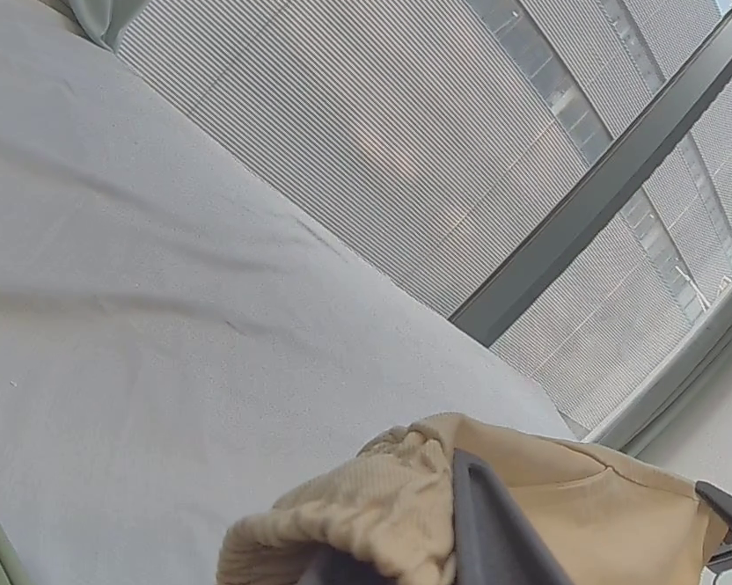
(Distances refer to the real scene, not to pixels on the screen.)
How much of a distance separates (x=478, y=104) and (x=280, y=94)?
0.532 meters

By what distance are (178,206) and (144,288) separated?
8.09 inches

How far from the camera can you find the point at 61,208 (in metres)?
0.363

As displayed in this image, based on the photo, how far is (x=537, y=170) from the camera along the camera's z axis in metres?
1.310

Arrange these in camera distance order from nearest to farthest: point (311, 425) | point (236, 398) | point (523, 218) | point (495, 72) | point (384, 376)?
point (236, 398) → point (311, 425) → point (384, 376) → point (495, 72) → point (523, 218)

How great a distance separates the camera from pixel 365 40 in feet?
3.240

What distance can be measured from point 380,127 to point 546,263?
67.8cm

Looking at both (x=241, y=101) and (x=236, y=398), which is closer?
(x=236, y=398)

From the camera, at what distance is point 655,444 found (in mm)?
1800

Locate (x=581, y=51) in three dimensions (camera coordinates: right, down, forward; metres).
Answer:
(0.631, -0.703, 1.130)

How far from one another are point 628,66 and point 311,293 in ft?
4.118

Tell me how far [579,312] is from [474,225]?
0.537 meters

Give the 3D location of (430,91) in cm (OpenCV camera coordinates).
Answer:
(16.1, -51.6, 109.7)

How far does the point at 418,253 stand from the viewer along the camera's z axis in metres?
1.354

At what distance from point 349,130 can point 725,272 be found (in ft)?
5.809

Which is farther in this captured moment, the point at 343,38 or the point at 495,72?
the point at 495,72

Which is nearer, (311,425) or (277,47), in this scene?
(311,425)

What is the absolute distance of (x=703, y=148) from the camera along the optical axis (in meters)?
1.316

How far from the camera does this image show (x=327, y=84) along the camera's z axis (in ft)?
3.363

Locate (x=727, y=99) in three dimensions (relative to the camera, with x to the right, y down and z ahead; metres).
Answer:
(1.309, -0.668, 1.249)

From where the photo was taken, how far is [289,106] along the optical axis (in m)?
1.029

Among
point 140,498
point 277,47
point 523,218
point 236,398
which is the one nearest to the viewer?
point 140,498

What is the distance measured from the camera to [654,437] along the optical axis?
177.9 centimetres
